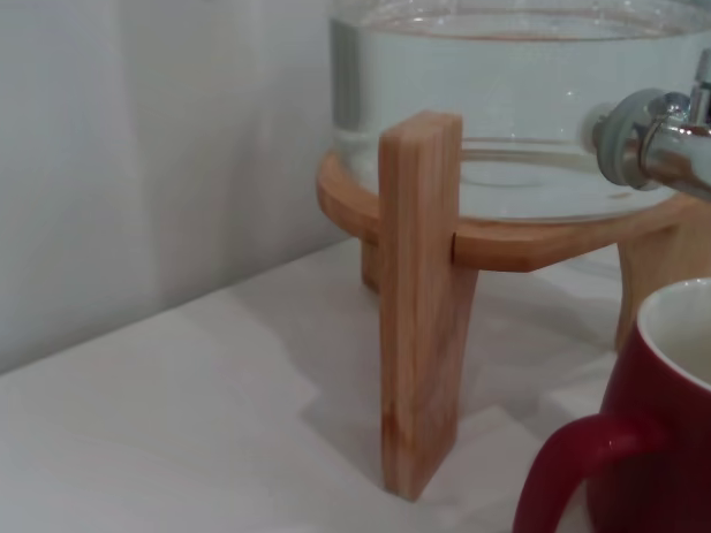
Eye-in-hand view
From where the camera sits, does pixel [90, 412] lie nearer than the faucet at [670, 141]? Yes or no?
no
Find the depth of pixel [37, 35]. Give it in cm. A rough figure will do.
31
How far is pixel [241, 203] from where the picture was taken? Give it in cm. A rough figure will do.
42
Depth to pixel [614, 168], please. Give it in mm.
231
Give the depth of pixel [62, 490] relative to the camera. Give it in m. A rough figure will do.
0.28
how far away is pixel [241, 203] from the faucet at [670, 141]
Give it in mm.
260
